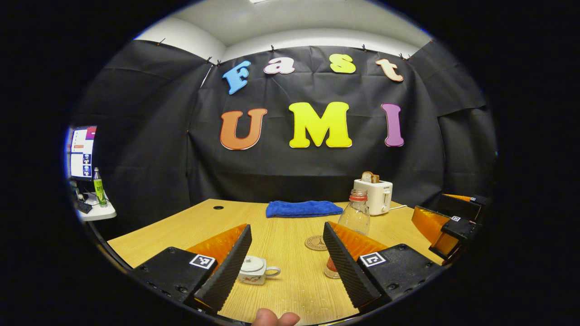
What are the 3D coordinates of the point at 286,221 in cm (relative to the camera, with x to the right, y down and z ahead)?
(-1.4, 25.7, 53.5)

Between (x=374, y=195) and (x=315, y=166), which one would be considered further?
(x=315, y=166)

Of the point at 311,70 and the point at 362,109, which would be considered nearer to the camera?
the point at 362,109

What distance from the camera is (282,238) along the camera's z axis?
1.282 feet

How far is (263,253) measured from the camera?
30.3cm

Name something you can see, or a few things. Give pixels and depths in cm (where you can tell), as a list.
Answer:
- green bottle (99,186)
- folded blue towel (302,208): 61.4 cm
- monitor (82,153)
- light wooden table (281,236): 40.8 cm
- white side desk (97,211)
- round brown coaster (315,242): 36.0 cm

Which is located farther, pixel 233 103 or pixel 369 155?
pixel 233 103

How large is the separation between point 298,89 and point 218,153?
684mm

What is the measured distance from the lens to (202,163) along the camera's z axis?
2.725 ft

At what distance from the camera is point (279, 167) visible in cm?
77.5

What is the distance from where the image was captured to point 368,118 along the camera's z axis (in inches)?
27.86

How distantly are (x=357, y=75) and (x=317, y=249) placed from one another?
1.098 m

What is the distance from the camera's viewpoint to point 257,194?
2.574 ft

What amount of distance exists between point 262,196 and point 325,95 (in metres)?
0.777

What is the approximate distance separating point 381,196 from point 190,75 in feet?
5.171

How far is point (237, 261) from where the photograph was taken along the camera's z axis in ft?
0.268

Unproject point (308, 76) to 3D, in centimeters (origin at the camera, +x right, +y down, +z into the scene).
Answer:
(12.5, -67.1, 78.7)

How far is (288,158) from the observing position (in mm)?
777
